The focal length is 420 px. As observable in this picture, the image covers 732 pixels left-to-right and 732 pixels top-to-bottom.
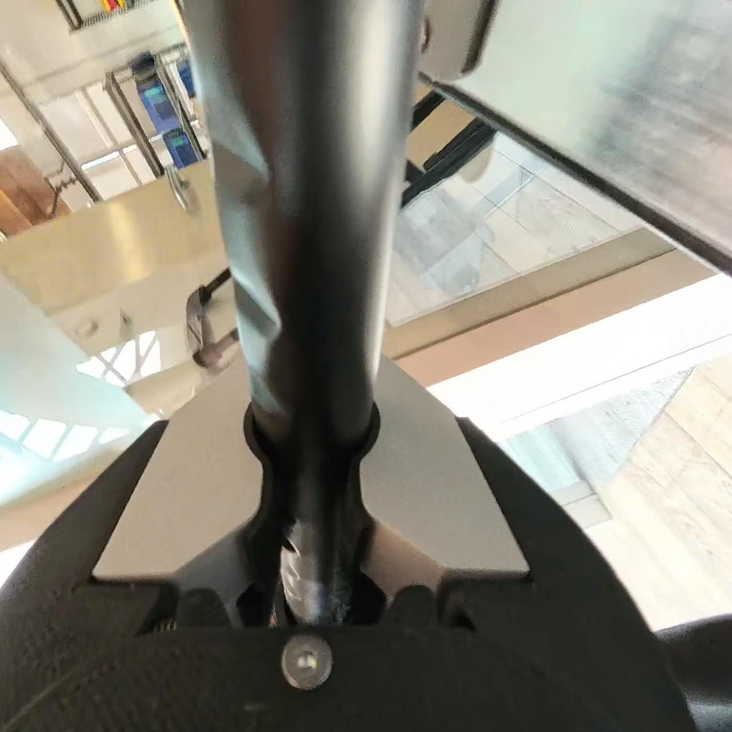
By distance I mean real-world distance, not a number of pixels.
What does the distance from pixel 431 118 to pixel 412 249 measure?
0.201 meters

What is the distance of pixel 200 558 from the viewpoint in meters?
0.062

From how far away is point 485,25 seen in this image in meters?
0.080

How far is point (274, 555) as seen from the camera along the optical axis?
78 mm

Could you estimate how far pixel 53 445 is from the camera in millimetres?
452

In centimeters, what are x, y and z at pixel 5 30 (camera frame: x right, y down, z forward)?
(-385.7, -355.0, 401.3)

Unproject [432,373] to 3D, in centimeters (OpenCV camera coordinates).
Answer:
(7.5, 1.1, 53.2)

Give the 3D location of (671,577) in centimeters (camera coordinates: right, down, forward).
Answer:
(83.0, 59.4, 128.0)

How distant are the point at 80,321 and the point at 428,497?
31.23 inches

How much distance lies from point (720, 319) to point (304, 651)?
0.798m

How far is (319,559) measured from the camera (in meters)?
0.097

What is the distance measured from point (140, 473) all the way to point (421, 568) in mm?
54

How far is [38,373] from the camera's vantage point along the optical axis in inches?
14.75

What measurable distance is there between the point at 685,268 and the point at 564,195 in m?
0.195

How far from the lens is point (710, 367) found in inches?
35.38

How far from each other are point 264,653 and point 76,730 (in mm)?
21

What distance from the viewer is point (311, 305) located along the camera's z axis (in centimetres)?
6.0

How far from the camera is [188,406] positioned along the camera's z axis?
0.093m
